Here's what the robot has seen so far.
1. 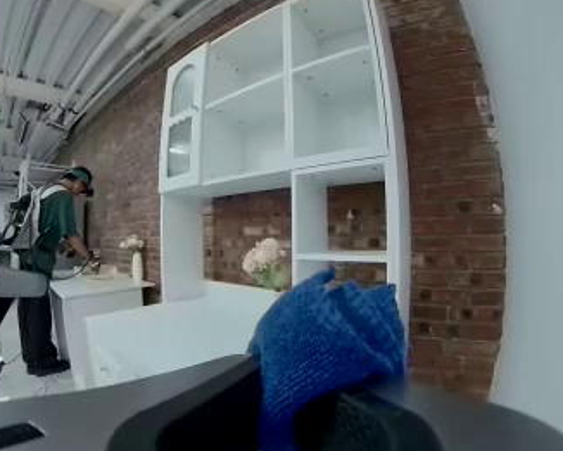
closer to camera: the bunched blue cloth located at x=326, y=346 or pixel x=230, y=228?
the bunched blue cloth located at x=326, y=346
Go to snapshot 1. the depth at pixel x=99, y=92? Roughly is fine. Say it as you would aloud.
two hundred forty centimetres
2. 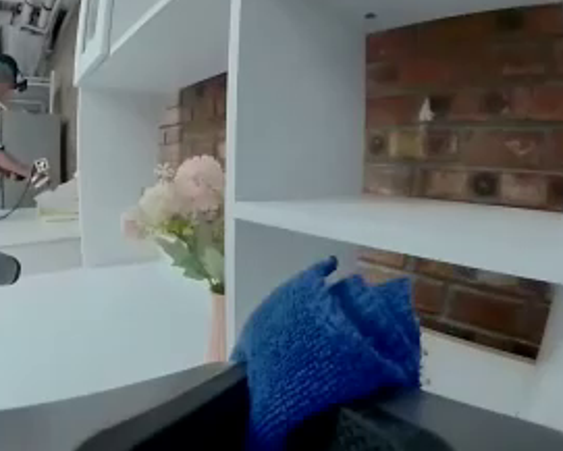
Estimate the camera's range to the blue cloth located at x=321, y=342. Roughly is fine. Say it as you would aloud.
eight centimetres
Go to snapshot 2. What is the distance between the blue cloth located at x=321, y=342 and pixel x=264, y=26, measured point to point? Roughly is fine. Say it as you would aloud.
twenty-nine centimetres
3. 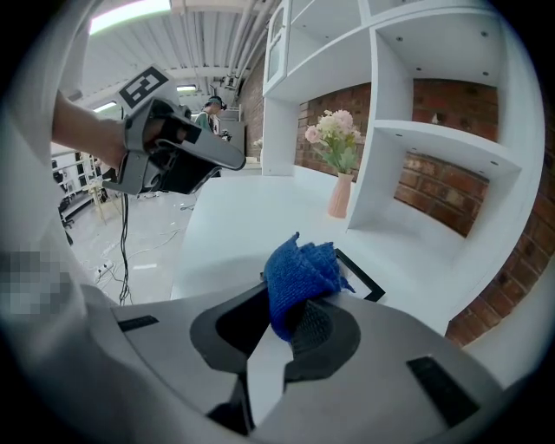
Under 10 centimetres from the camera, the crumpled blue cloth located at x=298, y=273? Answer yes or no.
yes
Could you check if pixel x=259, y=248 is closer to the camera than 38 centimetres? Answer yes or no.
yes
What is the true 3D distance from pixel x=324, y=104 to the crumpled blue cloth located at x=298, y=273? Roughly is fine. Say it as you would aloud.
ninety-five centimetres
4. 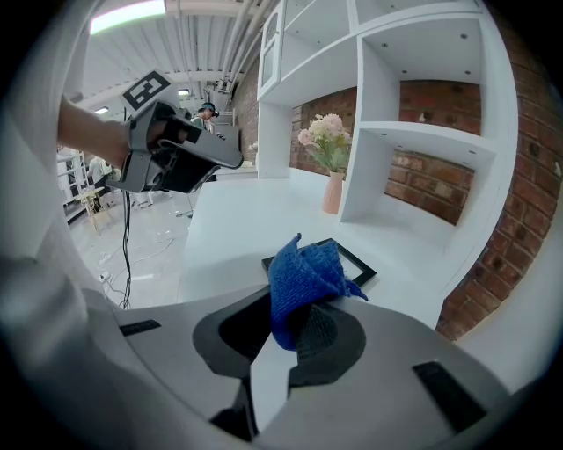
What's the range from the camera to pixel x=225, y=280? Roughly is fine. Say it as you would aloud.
eighteen centimetres
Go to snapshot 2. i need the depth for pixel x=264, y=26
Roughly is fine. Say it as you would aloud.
twenty-seven centimetres
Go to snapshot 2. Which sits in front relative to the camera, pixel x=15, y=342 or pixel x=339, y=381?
pixel x=339, y=381
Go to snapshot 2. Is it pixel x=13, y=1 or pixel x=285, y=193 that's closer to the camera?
pixel x=285, y=193
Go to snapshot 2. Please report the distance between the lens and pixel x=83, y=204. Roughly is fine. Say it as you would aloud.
eighty-one centimetres
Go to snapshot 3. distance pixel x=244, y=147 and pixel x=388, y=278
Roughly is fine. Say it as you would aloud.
three hundred twenty-eight centimetres
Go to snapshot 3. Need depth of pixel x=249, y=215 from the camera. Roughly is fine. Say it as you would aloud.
thirty-seven centimetres
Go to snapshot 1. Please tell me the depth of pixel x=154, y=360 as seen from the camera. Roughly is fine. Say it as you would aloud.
fifty-eight centimetres
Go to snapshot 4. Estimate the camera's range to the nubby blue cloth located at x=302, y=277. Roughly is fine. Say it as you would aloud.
eight centimetres
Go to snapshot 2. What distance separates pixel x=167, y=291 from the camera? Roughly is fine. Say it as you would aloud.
seventy-two centimetres
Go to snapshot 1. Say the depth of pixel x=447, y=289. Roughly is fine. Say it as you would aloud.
eighty-one centimetres
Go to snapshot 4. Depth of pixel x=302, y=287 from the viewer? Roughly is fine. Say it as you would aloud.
seven centimetres
